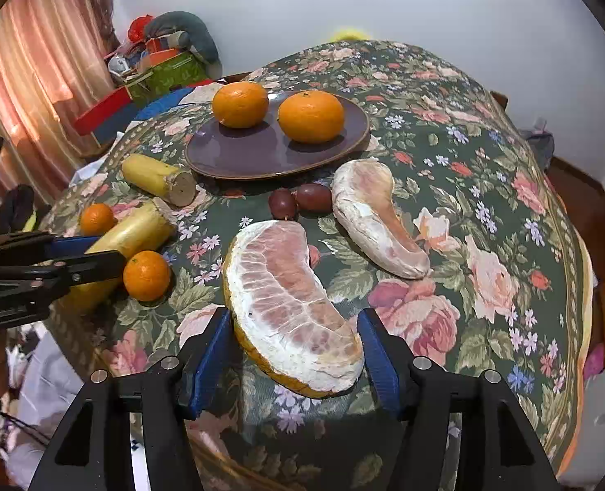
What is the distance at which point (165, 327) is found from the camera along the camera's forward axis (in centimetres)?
12.7

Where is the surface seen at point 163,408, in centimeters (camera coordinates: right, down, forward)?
(-3.7, 4.3, 5.0)

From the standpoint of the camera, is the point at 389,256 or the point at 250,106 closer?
the point at 389,256

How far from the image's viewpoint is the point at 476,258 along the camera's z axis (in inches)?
5.57

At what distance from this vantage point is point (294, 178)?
0.201 m

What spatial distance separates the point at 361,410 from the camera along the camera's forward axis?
9.4 cm

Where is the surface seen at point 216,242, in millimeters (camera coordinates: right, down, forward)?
(-58, -2, 166)

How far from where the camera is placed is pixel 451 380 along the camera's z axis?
0.202ft

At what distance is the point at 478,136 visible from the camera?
228mm

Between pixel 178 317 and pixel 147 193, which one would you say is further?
pixel 147 193

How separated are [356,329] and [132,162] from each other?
0.859ft

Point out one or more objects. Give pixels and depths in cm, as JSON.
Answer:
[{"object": "pomelo wedge", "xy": [293, 308], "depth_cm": 11.2}]

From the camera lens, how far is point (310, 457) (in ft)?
0.267

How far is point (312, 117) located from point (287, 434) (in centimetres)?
22.6

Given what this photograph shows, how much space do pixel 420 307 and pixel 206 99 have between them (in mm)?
1046

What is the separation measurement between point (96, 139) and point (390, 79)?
1.109 metres

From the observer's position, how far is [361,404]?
0.314ft

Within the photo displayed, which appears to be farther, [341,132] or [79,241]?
[341,132]
